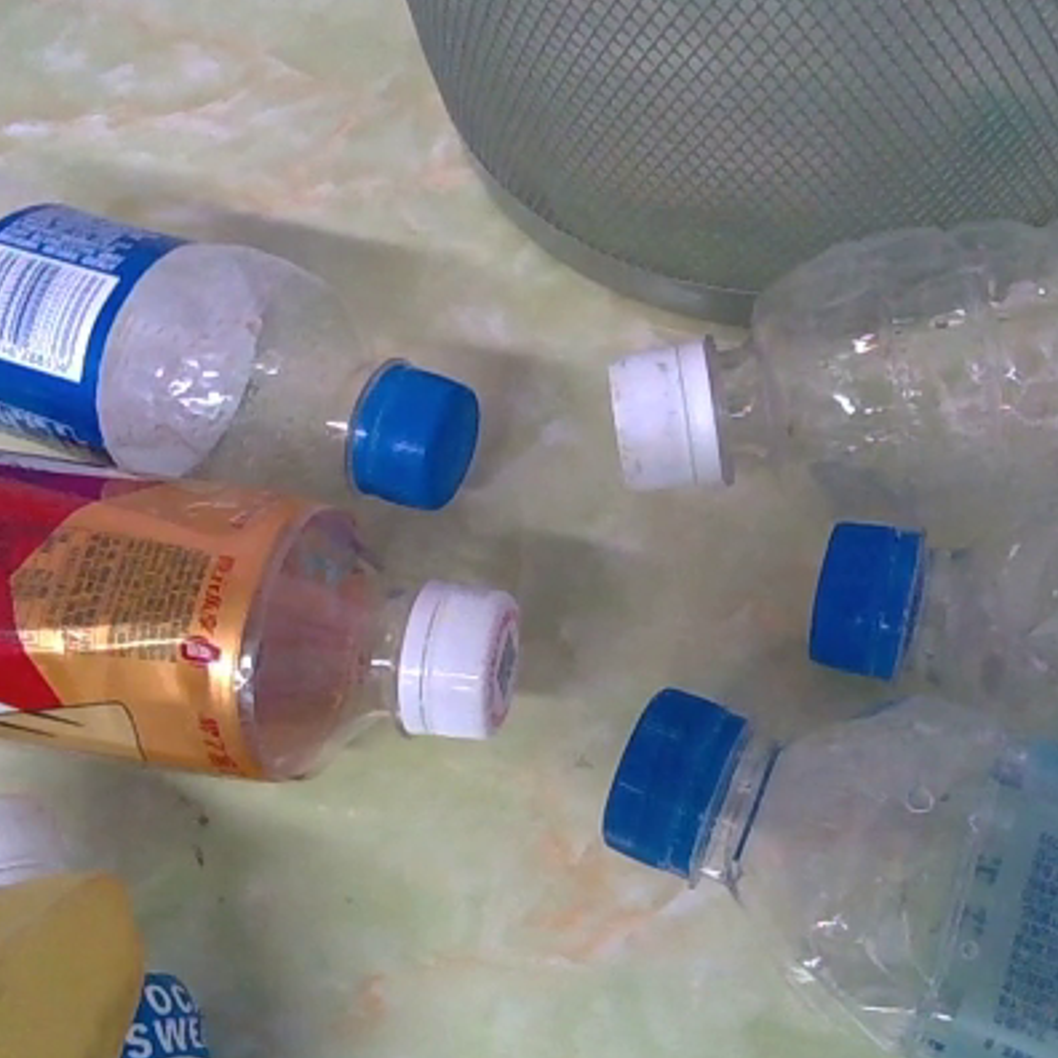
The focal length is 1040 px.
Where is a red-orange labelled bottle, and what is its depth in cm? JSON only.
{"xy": [92, 613], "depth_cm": 18.8}
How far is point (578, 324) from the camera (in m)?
0.28
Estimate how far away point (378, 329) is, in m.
0.28
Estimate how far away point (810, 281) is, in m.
0.21
